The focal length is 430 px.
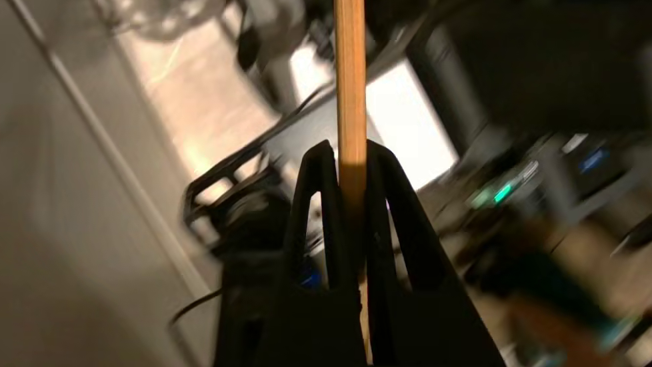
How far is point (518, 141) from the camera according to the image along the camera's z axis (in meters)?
0.467

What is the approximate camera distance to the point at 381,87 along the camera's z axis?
16.46 inches

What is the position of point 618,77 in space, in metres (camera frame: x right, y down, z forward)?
(0.166, -0.061, 0.250)

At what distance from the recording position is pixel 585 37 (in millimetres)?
268

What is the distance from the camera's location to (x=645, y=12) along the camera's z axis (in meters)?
0.234

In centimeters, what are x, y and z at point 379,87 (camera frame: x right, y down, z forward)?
(5.1, -9.3, 41.8)

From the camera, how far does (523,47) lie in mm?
337

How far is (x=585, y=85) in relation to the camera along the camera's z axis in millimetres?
285

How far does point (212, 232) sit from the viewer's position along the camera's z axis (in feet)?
1.468

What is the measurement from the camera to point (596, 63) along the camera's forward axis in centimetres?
26.6

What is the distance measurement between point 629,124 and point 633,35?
0.053m

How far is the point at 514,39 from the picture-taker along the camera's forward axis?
34.3cm

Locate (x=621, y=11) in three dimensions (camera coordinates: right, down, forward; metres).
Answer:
(0.164, -0.096, 0.244)

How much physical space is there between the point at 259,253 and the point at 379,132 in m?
0.175
